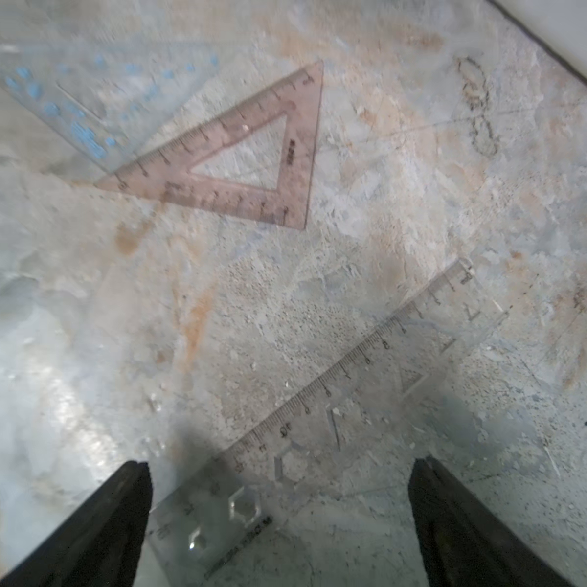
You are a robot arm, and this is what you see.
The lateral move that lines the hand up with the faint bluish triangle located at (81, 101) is 8.6 centimetres left.
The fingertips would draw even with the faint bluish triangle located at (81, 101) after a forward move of 10.0 centimetres.
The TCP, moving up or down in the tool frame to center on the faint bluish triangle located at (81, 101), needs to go 9.2 centimetres up.
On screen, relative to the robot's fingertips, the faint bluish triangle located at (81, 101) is higher.
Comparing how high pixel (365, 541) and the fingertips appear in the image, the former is lower.
